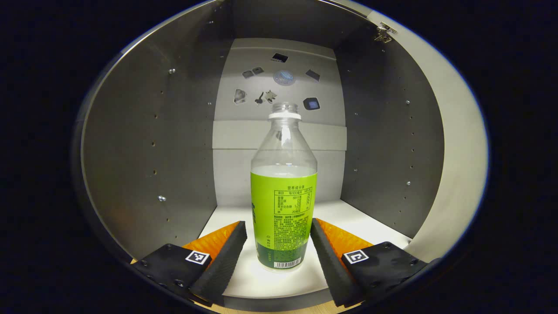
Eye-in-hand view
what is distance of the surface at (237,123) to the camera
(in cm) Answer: approx. 31.0 centimetres
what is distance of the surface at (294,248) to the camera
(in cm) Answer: approx. 10.2 centimetres
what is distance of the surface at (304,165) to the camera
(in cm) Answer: approx. 10.2 centimetres
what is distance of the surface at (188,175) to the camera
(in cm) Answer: approx. 18.9 centimetres
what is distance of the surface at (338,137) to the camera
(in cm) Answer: approx. 32.7 centimetres
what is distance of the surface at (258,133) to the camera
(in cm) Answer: approx. 31.9 centimetres
